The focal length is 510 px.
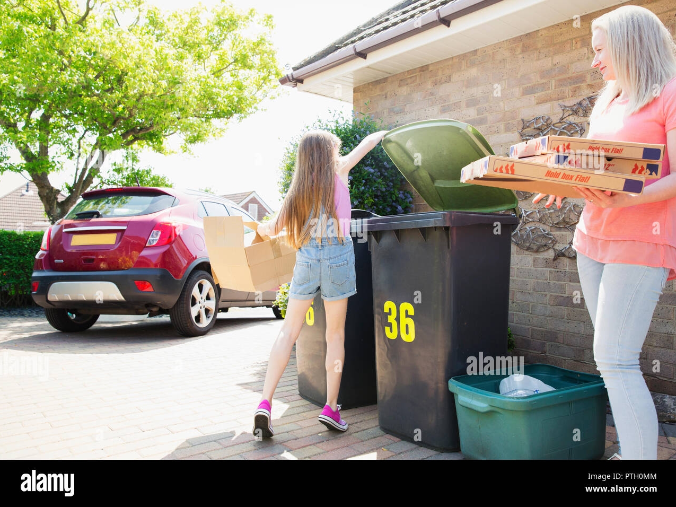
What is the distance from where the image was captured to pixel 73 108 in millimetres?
11572

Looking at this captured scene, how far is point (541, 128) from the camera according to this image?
14.7 feet

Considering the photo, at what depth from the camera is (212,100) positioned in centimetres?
1501

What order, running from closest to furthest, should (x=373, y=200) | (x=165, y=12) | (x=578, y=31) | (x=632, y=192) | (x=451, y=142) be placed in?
(x=632, y=192), (x=451, y=142), (x=578, y=31), (x=373, y=200), (x=165, y=12)

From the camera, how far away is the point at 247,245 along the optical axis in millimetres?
3370

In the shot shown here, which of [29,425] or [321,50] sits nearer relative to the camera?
[29,425]

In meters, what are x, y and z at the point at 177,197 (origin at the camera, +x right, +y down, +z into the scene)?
(-2.01, -0.71, 6.39)

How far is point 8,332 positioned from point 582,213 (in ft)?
24.0

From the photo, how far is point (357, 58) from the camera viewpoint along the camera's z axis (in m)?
5.84

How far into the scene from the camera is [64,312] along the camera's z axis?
22.0 ft

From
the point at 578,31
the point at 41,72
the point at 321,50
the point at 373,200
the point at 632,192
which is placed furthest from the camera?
the point at 41,72

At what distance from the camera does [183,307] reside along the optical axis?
20.4 ft

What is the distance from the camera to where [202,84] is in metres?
14.8

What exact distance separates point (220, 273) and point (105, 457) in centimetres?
131

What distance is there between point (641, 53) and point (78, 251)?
5.76 metres

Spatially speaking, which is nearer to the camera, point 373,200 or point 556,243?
point 556,243

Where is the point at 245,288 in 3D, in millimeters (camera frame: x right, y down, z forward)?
(-617, 236, 3423)

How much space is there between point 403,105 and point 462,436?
419 cm

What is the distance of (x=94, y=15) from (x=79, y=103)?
2855 millimetres

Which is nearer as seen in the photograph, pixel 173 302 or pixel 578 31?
pixel 578 31

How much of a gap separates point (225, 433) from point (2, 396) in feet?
6.58

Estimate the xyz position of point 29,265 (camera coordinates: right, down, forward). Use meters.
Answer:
(-5.98, 0.24, 9.92)
